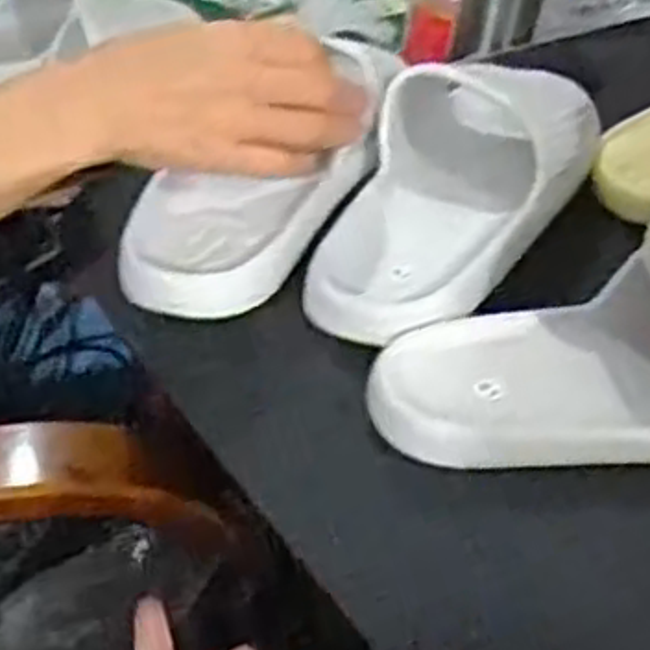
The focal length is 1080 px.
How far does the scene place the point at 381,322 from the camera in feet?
1.692

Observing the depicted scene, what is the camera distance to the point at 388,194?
1.999 feet

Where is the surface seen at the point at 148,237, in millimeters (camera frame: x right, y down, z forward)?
(-88, -43, 560)

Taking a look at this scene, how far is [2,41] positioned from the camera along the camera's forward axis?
0.951 metres

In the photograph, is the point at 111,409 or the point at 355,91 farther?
the point at 111,409

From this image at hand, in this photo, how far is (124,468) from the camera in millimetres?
667

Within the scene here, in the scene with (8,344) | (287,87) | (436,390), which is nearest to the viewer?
(436,390)

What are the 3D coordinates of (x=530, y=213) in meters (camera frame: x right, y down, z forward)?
(0.107, -0.058, 0.565)

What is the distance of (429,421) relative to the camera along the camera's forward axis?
47.4cm

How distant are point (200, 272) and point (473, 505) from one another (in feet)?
0.596

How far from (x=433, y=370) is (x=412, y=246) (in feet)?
0.318

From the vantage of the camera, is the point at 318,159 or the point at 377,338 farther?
the point at 318,159

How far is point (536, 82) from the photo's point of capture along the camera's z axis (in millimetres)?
611

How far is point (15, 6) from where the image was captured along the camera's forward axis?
96.1 centimetres

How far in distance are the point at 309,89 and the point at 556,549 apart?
261 millimetres

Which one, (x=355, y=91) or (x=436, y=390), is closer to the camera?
(x=436, y=390)

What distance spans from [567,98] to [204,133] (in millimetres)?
213

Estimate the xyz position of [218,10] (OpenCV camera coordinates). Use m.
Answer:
(-0.100, -0.298, 1.075)

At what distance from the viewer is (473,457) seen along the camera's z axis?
18.44 inches

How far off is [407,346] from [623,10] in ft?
1.763

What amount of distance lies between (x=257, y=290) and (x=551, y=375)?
152 mm

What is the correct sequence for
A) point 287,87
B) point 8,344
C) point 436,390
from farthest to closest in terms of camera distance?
point 8,344, point 287,87, point 436,390

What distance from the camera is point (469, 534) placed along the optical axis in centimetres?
54.8
